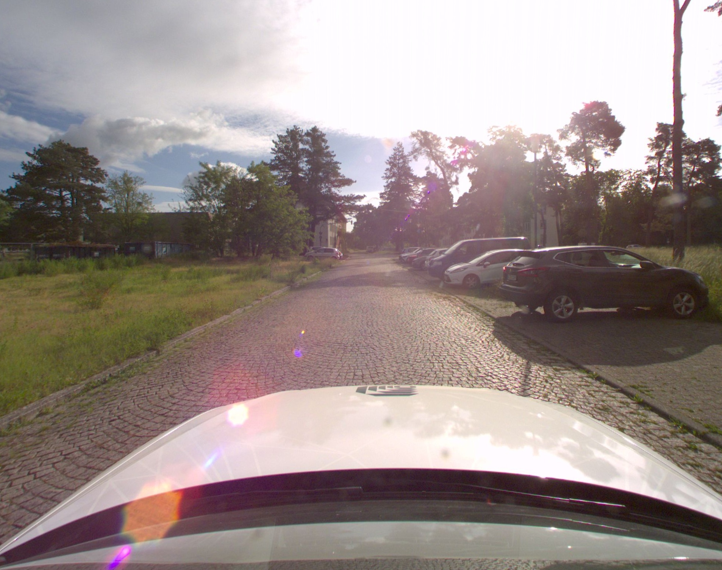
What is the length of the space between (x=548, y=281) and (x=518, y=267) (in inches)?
26.2

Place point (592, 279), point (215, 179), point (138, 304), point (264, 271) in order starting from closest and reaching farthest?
1. point (592, 279)
2. point (138, 304)
3. point (264, 271)
4. point (215, 179)

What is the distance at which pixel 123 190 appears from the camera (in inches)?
2419

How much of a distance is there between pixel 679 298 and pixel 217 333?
9.49m

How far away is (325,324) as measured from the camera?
7527 millimetres

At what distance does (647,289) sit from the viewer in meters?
7.47

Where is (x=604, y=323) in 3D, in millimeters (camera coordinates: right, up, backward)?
(4957, -754, -7309)

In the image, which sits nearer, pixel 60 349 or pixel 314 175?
pixel 60 349

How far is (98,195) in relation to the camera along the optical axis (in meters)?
65.6

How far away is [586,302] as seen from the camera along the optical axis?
7.48 m

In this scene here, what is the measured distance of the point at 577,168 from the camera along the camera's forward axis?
59.7 metres

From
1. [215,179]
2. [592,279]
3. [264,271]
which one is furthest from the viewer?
[215,179]

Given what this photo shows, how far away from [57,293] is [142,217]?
182ft

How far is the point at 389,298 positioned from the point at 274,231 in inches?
1059

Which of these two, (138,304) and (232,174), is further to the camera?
(232,174)

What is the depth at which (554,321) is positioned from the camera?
25.1ft

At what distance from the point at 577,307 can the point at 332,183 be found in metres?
54.7

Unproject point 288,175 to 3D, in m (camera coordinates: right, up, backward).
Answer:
(-11.18, 16.92, -56.47)

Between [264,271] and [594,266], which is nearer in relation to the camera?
[594,266]

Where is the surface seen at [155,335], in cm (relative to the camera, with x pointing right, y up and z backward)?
(-332, -79, -632)

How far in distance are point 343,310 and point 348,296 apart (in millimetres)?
2414

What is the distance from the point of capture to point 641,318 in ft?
24.8

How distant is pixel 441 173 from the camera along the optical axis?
2249 inches
